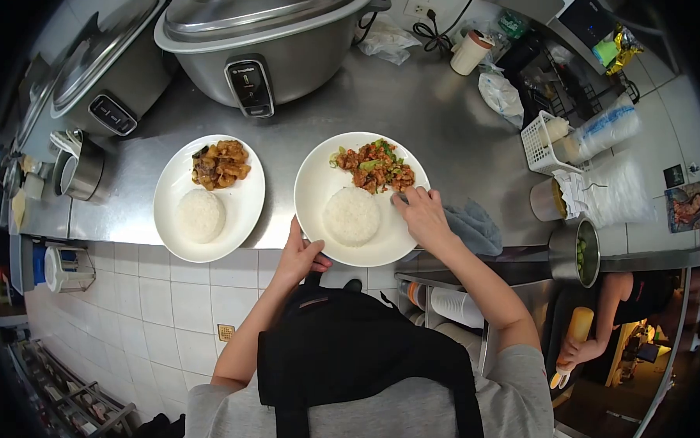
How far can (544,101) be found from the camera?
1.898 feet

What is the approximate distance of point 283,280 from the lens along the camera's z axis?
34.2 centimetres

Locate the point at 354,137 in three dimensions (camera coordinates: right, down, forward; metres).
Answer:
(0.009, -0.164, 0.465)

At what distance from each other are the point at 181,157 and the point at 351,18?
43.9 centimetres

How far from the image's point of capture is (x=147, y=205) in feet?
1.347

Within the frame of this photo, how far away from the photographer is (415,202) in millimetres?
404

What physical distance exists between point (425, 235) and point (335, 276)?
2.952 ft

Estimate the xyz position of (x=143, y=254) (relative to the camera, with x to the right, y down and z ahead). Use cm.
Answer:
(-132.4, 20.5, 109.2)

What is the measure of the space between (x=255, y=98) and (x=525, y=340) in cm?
60.4

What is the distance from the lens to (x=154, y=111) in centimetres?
43.3

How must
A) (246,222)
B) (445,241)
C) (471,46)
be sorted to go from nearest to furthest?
(445,241) < (246,222) < (471,46)

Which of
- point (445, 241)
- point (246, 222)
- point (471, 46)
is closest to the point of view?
point (445, 241)

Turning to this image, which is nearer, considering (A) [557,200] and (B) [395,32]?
(A) [557,200]

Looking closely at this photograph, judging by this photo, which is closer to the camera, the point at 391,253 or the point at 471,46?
the point at 391,253

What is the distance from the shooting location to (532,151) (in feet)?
1.726

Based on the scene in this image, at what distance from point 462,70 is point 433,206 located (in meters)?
0.501

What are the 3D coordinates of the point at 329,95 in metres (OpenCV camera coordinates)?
(-0.052, -0.305, 0.538)

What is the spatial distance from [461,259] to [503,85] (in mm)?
573

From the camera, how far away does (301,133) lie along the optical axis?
19.63 inches

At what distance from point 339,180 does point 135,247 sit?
1546mm

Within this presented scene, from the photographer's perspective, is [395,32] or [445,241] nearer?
[445,241]

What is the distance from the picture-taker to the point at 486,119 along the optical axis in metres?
0.606

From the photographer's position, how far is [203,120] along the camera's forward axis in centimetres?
46.1
